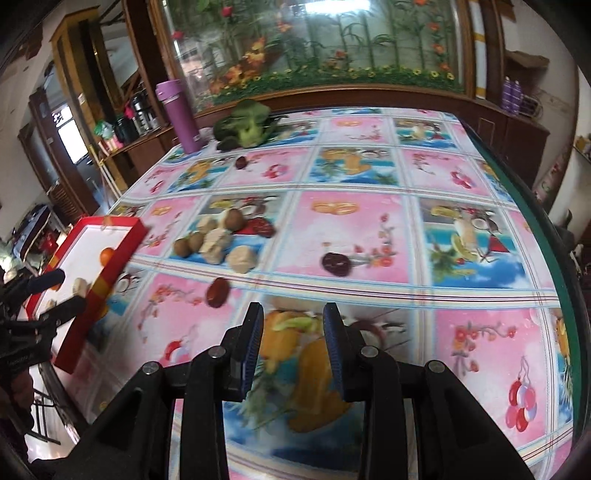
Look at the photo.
the point at <126, 263> camera range (cm) ... 26.7
the leafy green vegetable at <247, 125> distance from lens (cm) ... 40.1
depth offset the purple bottle at <180, 118> relative to the point at <169, 274> (cm) ... 22.5
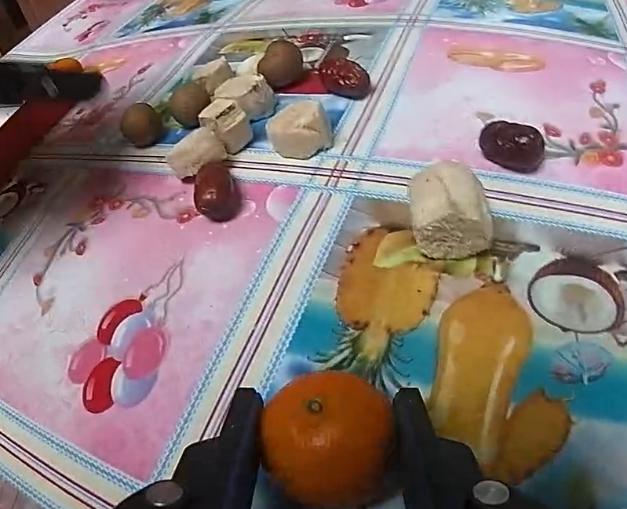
the tablecloth at <568, 121> camera range (cm) ... 19.3
the point at <184, 480> distance from lens (cm) ... 7.9
depth offset the point at <583, 41> relative to the point at <540, 472> (cm) ... 13.3
